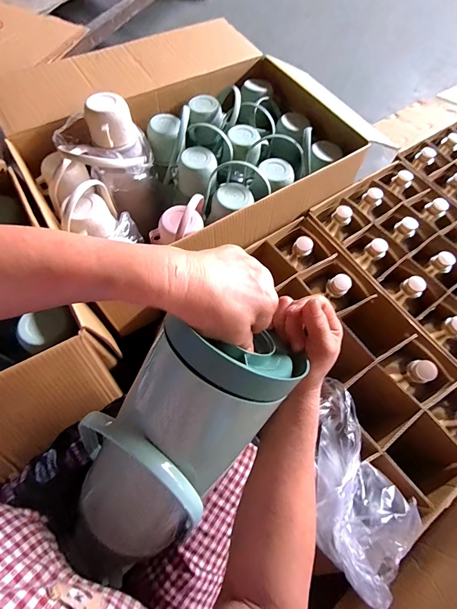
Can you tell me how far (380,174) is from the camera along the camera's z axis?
86.3 centimetres

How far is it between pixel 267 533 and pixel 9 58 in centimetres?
146.3

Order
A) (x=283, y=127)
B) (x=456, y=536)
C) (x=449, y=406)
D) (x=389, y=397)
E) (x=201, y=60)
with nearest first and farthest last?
(x=456, y=536) < (x=449, y=406) < (x=389, y=397) < (x=283, y=127) < (x=201, y=60)

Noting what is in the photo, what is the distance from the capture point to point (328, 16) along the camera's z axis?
1863 millimetres

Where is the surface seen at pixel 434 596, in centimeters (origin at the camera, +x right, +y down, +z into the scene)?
(29.2, 41.5, 43.5)

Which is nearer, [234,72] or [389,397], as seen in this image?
[389,397]

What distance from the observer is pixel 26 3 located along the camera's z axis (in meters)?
1.221

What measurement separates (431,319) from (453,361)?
0.122 m

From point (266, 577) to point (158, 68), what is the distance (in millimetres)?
1158

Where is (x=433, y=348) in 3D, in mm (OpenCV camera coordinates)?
(423, 90, 635)

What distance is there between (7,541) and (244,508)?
0.666ft

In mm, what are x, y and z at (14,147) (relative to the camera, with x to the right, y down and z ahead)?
(-476, -349, 681)

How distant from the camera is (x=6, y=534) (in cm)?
25.0

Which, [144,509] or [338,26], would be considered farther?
[338,26]

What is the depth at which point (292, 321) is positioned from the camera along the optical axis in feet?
1.026

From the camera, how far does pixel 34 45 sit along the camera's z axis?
105.9cm

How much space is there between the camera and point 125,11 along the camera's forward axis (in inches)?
50.13

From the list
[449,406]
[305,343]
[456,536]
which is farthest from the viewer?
[449,406]

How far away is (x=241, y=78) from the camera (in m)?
0.863

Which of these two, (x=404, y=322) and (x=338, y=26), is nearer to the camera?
(x=404, y=322)

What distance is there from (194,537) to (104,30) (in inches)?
67.84

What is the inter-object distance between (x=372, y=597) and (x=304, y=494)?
30.3 cm

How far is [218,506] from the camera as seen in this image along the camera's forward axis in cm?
38.5
